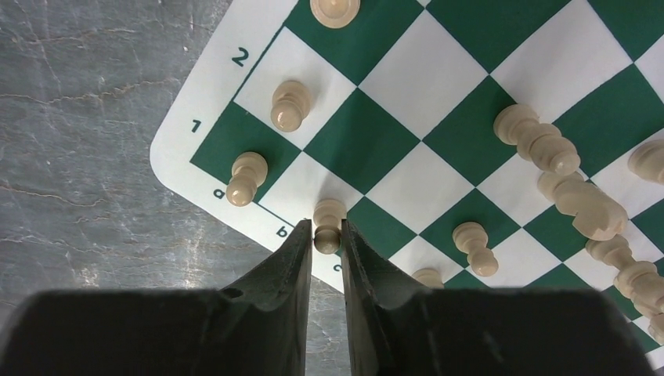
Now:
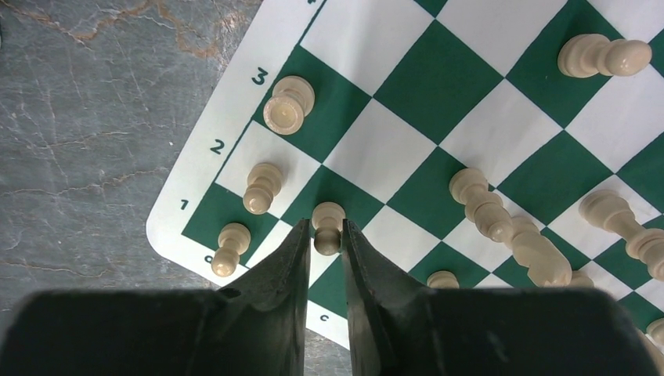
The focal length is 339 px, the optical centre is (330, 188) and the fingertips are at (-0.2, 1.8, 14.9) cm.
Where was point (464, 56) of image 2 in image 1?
out of view
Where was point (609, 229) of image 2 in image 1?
[662, 183]
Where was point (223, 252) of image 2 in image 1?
[240, 179]
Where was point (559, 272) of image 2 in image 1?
[614, 219]
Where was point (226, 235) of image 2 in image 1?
[242, 163]
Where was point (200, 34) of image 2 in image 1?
out of view
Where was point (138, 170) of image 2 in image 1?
[145, 79]
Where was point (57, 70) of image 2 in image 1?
out of view
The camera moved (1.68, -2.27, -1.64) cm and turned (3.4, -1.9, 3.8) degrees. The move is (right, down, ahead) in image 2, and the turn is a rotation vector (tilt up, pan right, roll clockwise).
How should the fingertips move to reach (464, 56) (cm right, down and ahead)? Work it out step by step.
Same point in image 1: out of view, so can't triangulate
Estimated depth ≈ 13.2 cm
Right of the camera = (x − centre x) × depth ÷ focal length = (464 − 330) × 13.2 ÷ 339 = 5.2 cm
Down from the camera = (y − centre y) × depth ÷ focal length = (56 − 188) × 13.2 ÷ 339 = -5.1 cm
From the fingertips = (right, down, depth) − fingertips = (5.2, -5.1, 13.2) − (-0.2, 1.8, 14.9) = (5.4, -6.9, -1.7) cm
Between the fingers? no
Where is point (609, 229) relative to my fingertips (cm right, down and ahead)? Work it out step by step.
Same point in image 1: (662, 183)
Lens distortion: small
With the camera's turn undone = (662, 183) rotated by (-3.4, 1.9, -3.8) degrees = (684, 180)
Parallax in x = 684 − 609 = 75 px
Pixels from centre = 684 − 330 = 354 px
Depth = (focal length × move right − pixels from centre × move ahead) ÷ parallax = (339 × 1.68 − 354 × (-1.64)) ÷ 75 = (569.52 − (-580.56)) ÷ 75 = 1150.08 ÷ 75 = 15.3 cm
Right of the camera ≈ 12.8 cm
Down from the camera ≈ 1.9 cm
From the fingertips = (right, down, depth) − fingertips = (12.8, 1.9, 15.3) − (-0.2, 1.8, 14.9) = (13.0, 0.1, 0.4) cm
Between the fingers? no
